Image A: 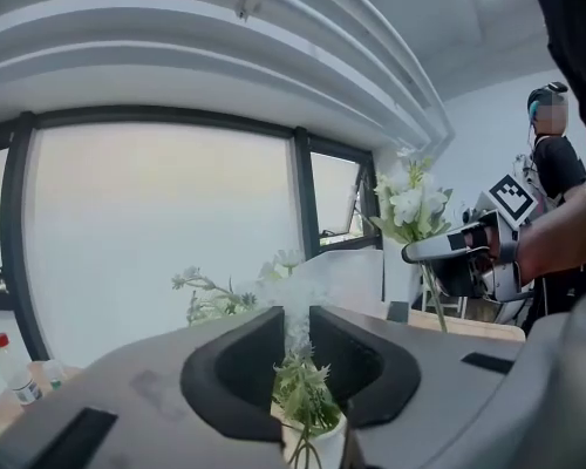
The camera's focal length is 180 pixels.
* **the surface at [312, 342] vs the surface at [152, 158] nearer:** surface at [312, 342]
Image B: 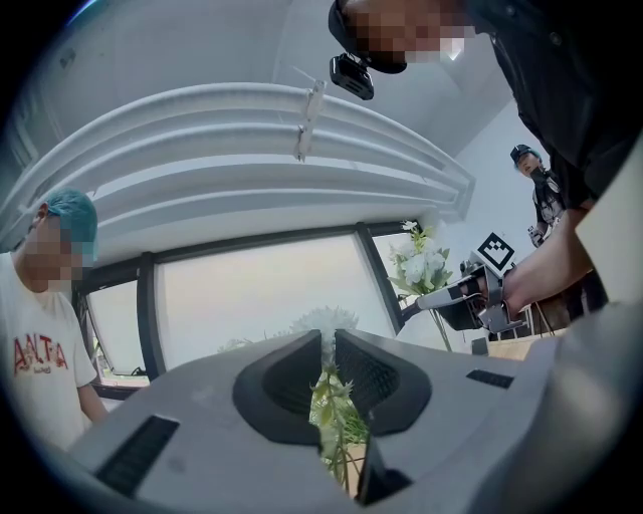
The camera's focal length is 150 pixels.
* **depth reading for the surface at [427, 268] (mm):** 219
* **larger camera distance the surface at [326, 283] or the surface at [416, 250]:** surface at [326, 283]
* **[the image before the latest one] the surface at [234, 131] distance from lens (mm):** 857
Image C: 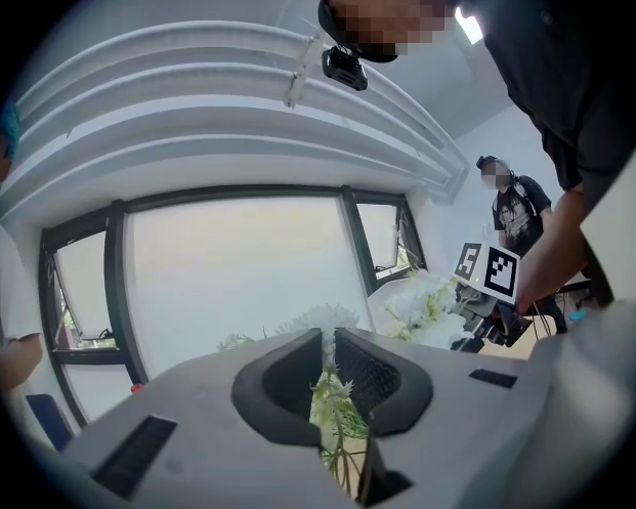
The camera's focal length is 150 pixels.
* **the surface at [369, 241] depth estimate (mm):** 1366
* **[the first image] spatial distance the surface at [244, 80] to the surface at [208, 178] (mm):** 504
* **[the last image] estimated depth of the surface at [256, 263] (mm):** 889
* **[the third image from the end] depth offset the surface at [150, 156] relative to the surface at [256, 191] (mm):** -307
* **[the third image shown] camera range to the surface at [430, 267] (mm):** 1567
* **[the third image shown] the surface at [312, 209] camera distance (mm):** 1122
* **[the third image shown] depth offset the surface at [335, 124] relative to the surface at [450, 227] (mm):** -787
